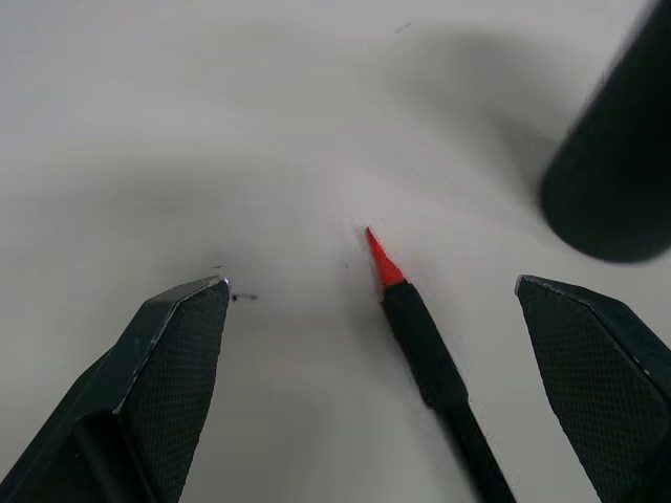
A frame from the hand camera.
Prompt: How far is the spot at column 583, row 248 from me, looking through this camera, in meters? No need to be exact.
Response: 0.17 m

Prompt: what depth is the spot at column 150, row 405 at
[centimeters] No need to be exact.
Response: 6 cm

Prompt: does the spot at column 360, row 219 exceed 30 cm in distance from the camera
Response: No

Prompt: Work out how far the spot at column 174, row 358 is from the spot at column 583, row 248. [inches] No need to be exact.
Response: 7 in

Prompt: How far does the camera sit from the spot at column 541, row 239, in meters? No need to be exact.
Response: 0.18 m

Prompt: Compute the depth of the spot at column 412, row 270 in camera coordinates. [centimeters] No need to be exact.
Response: 16 cm

